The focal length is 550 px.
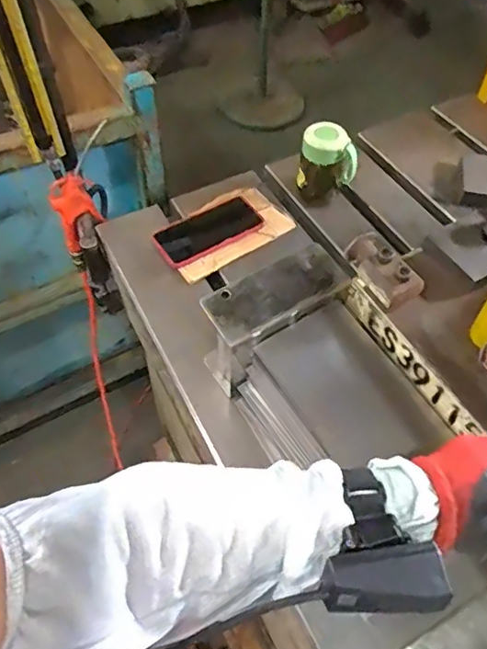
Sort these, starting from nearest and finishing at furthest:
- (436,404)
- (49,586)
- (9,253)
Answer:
(49,586) → (436,404) → (9,253)

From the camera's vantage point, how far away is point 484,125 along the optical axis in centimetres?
104.5

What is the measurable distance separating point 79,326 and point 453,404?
1116 millimetres

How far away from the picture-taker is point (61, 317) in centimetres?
138.1

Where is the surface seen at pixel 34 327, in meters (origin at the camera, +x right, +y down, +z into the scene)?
(-0.515, 0.003, 1.355)

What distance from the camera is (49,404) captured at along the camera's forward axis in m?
1.637

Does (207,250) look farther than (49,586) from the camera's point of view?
Yes

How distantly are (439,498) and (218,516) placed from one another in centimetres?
14.5

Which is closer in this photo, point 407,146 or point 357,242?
point 357,242

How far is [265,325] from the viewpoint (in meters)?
0.595

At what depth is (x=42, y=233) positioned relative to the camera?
46.11 inches

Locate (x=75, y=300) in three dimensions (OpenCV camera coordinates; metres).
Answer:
(-0.412, -0.064, 1.345)

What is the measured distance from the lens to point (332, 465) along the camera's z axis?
38.6 cm

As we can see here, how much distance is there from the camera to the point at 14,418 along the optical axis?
1.592m

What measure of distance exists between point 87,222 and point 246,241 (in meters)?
0.266

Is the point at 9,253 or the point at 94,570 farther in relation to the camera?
the point at 9,253

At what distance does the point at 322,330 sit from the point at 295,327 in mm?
32

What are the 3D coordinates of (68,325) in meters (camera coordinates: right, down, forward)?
(-0.456, -0.001, 1.431)

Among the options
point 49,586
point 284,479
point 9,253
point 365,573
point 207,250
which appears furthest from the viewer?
point 9,253

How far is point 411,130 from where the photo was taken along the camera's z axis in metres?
1.046

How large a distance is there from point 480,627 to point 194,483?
14.90 inches

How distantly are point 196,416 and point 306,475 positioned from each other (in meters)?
0.402

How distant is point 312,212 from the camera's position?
87.9cm
